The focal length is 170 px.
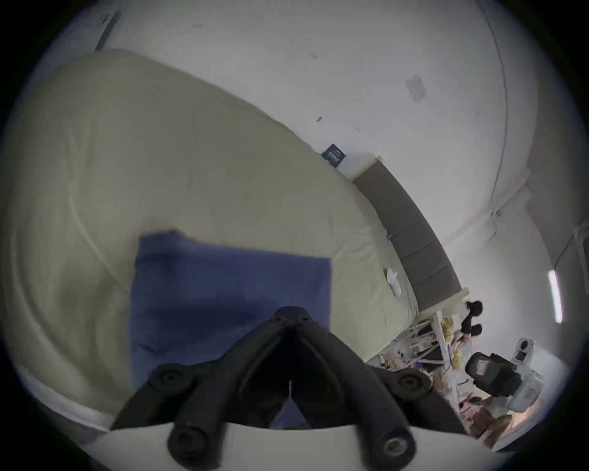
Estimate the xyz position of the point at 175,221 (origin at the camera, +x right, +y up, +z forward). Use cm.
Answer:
(-14.6, 1.8, 18.1)

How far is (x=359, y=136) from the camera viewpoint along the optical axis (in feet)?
3.651

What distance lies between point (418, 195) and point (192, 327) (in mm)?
2383

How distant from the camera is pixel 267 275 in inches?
9.34

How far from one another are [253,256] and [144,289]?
0.485 ft

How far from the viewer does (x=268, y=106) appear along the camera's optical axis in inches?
32.85

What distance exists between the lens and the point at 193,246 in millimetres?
179

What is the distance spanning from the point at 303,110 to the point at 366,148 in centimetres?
61.0

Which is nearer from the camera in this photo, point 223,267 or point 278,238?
point 223,267

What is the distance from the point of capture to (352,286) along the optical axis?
1.346ft

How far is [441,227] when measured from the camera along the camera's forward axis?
6.041 ft

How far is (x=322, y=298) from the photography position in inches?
11.87

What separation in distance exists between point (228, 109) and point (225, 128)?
207 millimetres

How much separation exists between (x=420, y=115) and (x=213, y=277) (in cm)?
172.4

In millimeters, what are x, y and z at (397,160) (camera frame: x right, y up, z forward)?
(945, 705, 1335)

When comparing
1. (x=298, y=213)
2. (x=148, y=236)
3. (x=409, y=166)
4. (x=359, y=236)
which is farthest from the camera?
(x=409, y=166)

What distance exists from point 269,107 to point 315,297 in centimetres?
104.8

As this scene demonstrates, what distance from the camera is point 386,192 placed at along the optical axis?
3.635ft

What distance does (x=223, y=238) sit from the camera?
222 mm

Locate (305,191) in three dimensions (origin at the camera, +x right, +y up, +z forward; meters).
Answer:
(0.032, 0.135, 0.510)

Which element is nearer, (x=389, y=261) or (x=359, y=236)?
(x=359, y=236)

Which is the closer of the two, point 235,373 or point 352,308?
point 235,373

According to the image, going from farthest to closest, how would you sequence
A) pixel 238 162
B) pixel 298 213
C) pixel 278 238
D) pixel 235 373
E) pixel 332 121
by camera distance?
pixel 332 121 → pixel 298 213 → pixel 238 162 → pixel 278 238 → pixel 235 373
